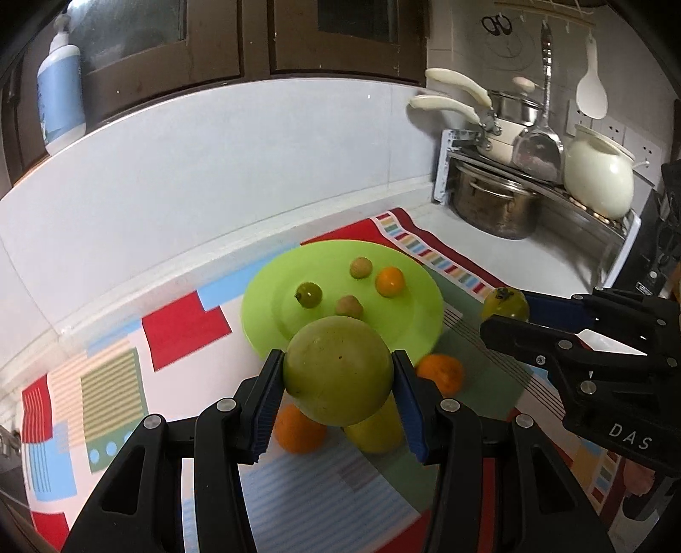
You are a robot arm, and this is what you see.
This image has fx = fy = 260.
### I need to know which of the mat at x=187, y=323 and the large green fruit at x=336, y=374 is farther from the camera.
The mat.

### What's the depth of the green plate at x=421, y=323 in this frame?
Approx. 0.258 m.

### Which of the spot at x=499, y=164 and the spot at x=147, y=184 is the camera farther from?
The spot at x=499, y=164.

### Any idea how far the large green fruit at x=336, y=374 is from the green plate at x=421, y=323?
Approx. 0.188 m.

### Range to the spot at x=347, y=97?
Approx. 0.298 m.

